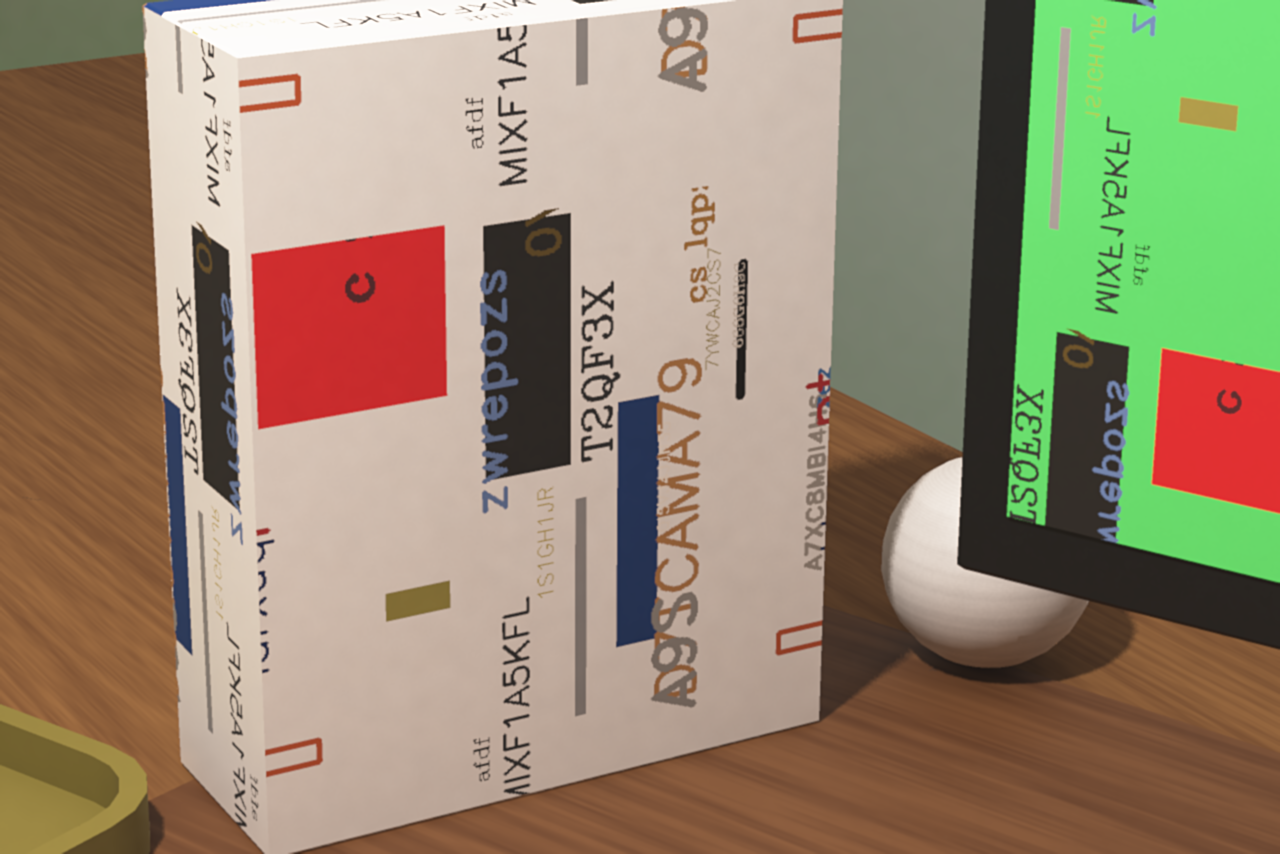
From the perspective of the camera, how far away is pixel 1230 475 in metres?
0.461

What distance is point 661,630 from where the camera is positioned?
2.378 feet

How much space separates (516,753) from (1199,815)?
16.6 centimetres

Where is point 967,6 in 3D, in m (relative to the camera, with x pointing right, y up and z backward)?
(0.142, 0.182, -1.278)

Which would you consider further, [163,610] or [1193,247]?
[163,610]

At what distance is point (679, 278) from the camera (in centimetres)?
69.5

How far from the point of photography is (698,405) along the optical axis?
709 millimetres

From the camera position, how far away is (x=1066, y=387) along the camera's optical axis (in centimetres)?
47.3

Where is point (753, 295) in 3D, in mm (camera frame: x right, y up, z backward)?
(27, 31, -707)

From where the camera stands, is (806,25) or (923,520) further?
(923,520)

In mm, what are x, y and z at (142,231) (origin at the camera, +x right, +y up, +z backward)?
(-196, 77, -1163)

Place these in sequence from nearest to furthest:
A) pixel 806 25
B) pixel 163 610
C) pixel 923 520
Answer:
pixel 806 25 < pixel 923 520 < pixel 163 610

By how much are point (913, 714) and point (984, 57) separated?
1.079 ft

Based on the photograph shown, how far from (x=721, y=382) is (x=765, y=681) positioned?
0.084 m

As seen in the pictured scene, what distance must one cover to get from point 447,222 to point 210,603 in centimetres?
11.1

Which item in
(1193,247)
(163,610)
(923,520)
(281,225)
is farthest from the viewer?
(163,610)

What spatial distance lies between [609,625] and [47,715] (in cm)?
15.4

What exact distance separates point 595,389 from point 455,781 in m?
0.101

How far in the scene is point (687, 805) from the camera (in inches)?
28.22

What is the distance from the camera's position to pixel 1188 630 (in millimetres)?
816

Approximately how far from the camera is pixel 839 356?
55.46 inches

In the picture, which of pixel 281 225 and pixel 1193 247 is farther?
pixel 281 225

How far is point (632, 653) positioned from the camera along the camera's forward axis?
2.371 ft
